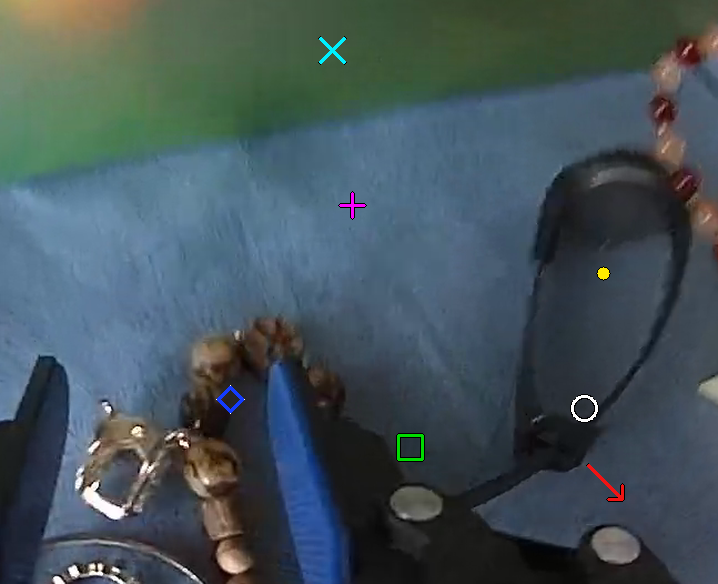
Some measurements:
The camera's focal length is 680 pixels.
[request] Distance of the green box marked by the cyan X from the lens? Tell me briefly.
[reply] About 159 mm.
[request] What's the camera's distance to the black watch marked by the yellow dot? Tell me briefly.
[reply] Somewhere near 183 mm.
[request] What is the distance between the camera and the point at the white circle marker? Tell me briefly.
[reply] I'd estimate 163 mm.
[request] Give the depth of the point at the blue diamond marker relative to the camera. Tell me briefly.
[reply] Looks like 144 mm.
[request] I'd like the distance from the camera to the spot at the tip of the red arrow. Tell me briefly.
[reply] It's roughly 154 mm from the lens.
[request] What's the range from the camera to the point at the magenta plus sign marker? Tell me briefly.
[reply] Estimated at 175 mm.
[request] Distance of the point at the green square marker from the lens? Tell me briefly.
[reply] 149 mm.
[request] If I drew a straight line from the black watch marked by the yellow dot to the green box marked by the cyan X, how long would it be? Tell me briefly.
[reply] That's roughly 95 mm.
